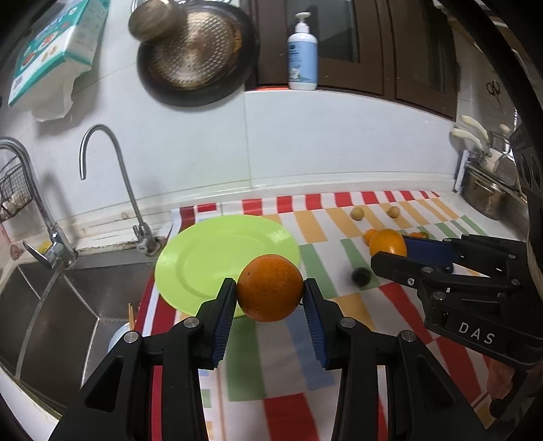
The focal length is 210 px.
Can you measure the empty green plate seen at (204, 254) to the soap bottle seen at (303, 54) in millimeters? Roughly is fine. Reply in plain English. As the crow flies, the empty green plate seen at (204, 254) to the soap bottle seen at (303, 54) is 420 mm.
Can you measure point (334, 256) to point (138, 237) in millimeters? Roughly is fine. Reply in plain English. As the crow flies, point (334, 256) to point (138, 237) is 335 mm.
Can you measure point (319, 384) to point (184, 160) in millimeters? Roughly is fine. Reply in plain English. As the crow flies, point (319, 384) to point (184, 160) is 427 mm.
Can you measure point (111, 171) to point (391, 82) in millimeters? Roughly is fine. Reply in plain English. As the crow flies, point (111, 171) to point (391, 82) is 734 mm.
camera to the empty green plate seen at (204, 254) distance pls
Use millimeters. Roughly is fine. Reply in plain English. The camera depth at the empty green plate seen at (204, 254) is 325 mm.
Please tell me the depth of the soap bottle seen at (303, 54) as seen from the camera. Use millimeters. Roughly is fine. Reply in plain English. The soap bottle seen at (303, 54) sits 295 mm from the camera.
Less than 400 mm between the lens and point (316, 386)? Yes or no? yes
Tell which is farther away: point (319, 384) or point (138, 237). Reply in plain English. When point (319, 384) and point (138, 237) are compared by camera distance, the farther is point (138, 237).
